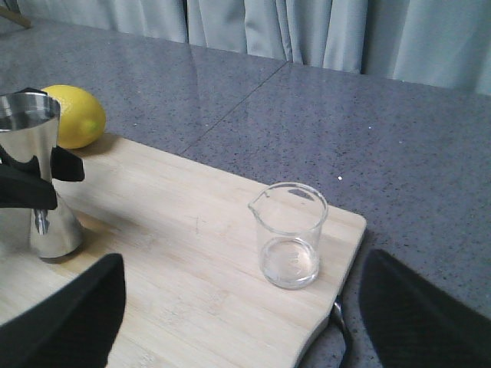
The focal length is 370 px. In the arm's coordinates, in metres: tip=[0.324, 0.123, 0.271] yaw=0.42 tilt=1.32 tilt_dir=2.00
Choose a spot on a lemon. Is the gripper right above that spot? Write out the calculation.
Lemon: at (82, 116)
Where the gripper would land: below the image
Error right in the image ≈ -0.164 m
Error up in the image ≈ 0.267 m
Image right, in the arm's axes = (cos(yaw), sin(yaw)) = (cos(0.42), sin(0.42)) = (0.913, 0.408)
Image up, in the arm's axes = (-sin(yaw), cos(yaw)) = (-0.408, 0.913)
Move = error right * image right + error up * image up = -0.164 * (0.913, 0.408) + 0.267 * (-0.408, 0.913) = (-0.259, 0.177) m
Goal = tip + move = (0.324, 0.123) + (-0.259, 0.177) = (0.065, 0.300) m
Distance to move = sqrt((-0.259)^2 + 0.177^2) = 0.314 m
Lined up (within 0.02 m)? 0.314 >= 0.02, so no
